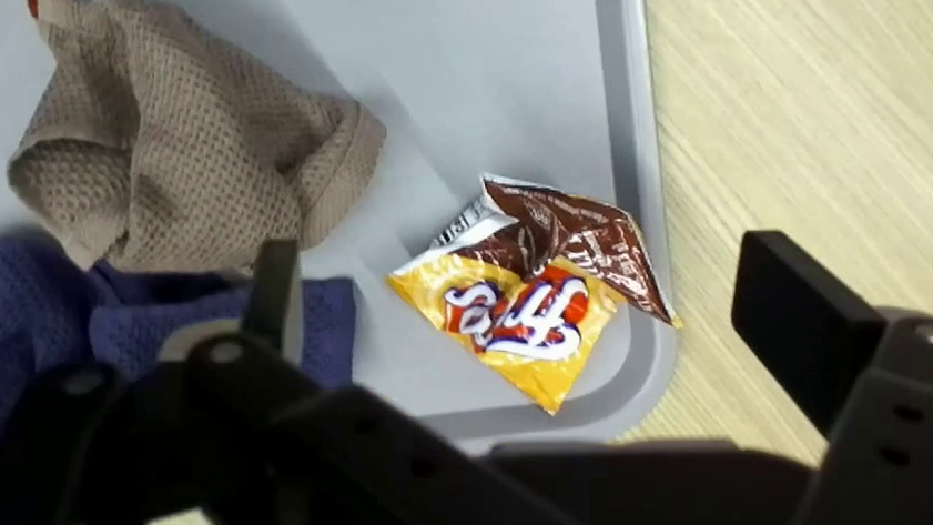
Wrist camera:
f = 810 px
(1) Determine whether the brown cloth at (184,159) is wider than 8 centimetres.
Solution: yes
